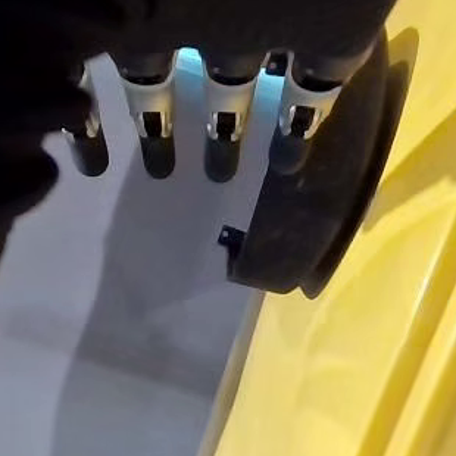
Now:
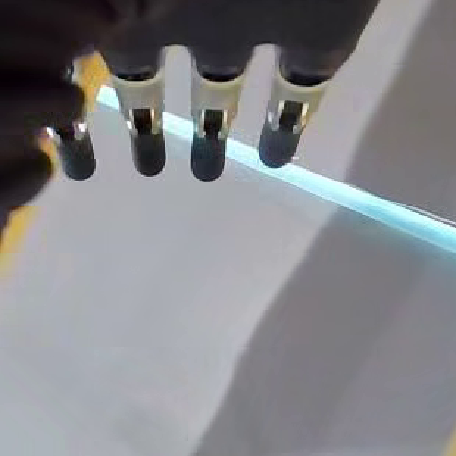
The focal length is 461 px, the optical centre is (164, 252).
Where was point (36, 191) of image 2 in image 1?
on the gripper
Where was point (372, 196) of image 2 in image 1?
hidden
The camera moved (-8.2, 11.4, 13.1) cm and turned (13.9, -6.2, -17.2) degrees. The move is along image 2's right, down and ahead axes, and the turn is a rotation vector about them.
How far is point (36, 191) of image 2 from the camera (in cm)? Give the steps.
Same point in image 1: it moves with the camera, so can't triangulate
Depth: about 7.3 cm
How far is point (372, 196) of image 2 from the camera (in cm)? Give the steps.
Same point in image 1: hidden, so can't triangulate
Depth: about 73.3 cm
